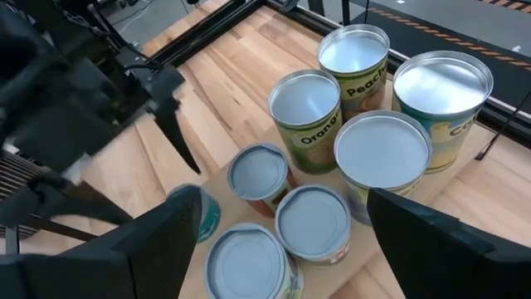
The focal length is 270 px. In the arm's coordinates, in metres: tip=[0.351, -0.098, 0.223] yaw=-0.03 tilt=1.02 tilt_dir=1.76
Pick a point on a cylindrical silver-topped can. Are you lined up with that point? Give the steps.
Cylindrical silver-topped can: at (382, 145)
Spot straight below the gripper: (339, 280)
Error right in the image ≈ 0.056 m
Error up in the image ≈ 0.076 m
Image right, in the arm's axes = (cos(yaw), sin(yaw)) = (cos(-0.03), sin(-0.03)) = (1.000, -0.030)
Image up, in the arm's axes = (-sin(yaw), cos(yaw)) = (0.030, 1.000)
Move = error right × image right + error up × image up = 0.056 × (1.000, -0.030) + 0.076 × (0.030, 1.000) = (0.058, 0.074) m
New position = tip + move = (0.351, -0.098) + (0.058, 0.074) = (0.409, -0.024) m
Length of the move = √(0.058² + 0.074²) = 0.094 m
Lined up (within 0.02 m)? 0.094 ≥ 0.02, so no
